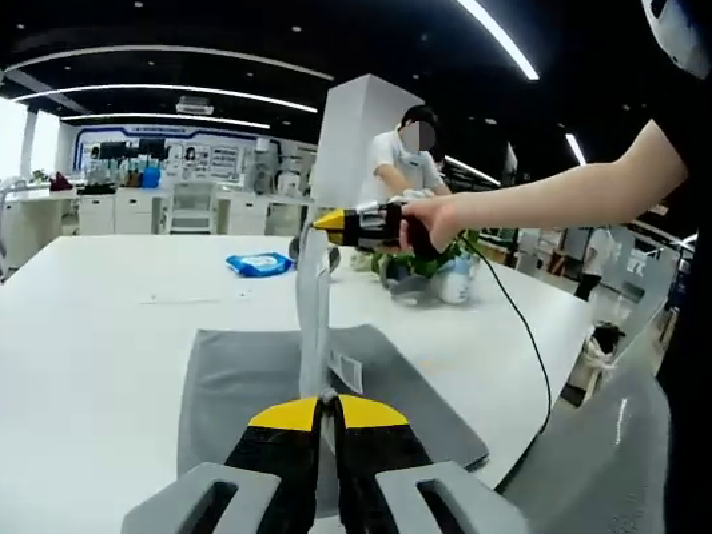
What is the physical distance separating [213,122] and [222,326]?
6352 mm

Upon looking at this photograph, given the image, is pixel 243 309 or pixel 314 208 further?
pixel 314 208

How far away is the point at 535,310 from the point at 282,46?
3.826 meters

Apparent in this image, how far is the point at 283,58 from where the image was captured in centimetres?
302.4

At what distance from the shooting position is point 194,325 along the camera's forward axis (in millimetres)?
439

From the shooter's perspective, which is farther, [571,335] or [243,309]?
[571,335]

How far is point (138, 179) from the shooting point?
8.728 feet

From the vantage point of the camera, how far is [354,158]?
3293 millimetres

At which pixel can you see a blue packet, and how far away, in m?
(257, 264), 0.752 m

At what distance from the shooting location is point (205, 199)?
254.4 cm

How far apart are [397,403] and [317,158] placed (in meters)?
4.186

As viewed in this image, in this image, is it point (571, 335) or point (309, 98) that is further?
point (309, 98)

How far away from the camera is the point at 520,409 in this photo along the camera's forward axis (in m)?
0.374

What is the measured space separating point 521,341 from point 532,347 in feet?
0.122

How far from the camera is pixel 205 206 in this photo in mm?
2551

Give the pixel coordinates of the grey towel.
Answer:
(255,391)

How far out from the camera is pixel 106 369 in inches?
10.19

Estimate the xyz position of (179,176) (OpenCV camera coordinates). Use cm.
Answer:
(-199.3, -104.1, 265.0)

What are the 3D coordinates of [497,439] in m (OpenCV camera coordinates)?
(0.203, 0.240, 0.305)

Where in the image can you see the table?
[82,345]
